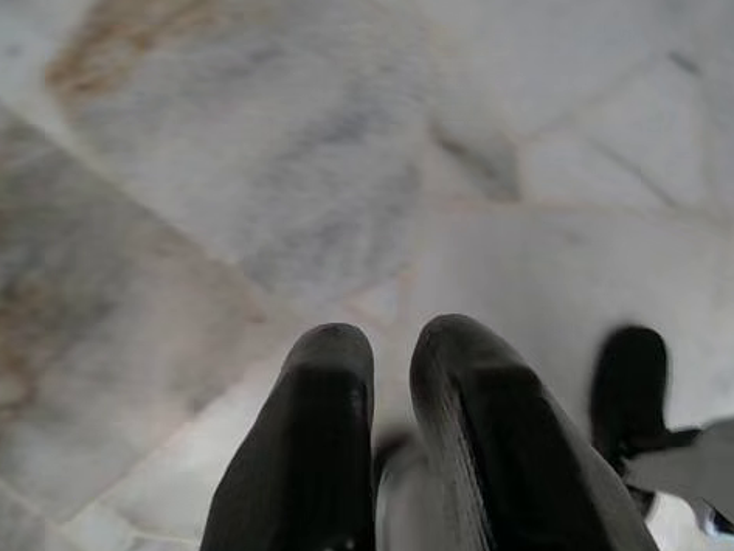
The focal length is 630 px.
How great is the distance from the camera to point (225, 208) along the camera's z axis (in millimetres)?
661

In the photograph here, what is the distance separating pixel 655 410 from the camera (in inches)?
23.66

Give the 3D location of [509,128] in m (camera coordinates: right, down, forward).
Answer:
(0.150, -0.154, 0.676)

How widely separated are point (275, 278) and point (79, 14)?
1.180 feet

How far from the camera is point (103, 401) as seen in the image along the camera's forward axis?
25.24 inches

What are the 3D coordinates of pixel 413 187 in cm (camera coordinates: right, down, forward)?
(4.9, -9.1, 66.7)

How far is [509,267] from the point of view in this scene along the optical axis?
663mm

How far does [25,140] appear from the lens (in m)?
0.666

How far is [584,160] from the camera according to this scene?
2.216ft

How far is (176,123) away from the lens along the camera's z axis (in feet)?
2.193

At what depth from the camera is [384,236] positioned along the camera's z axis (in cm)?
66.2

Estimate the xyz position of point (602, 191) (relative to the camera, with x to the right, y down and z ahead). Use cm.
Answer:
(24.7, -8.7, 67.3)

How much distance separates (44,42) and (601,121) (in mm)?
603

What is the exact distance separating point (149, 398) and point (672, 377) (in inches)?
21.33

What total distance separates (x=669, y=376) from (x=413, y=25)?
1.494ft

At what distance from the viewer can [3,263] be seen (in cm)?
65.0

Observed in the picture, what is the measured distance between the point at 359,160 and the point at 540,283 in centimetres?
22.8

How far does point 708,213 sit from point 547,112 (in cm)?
19.9
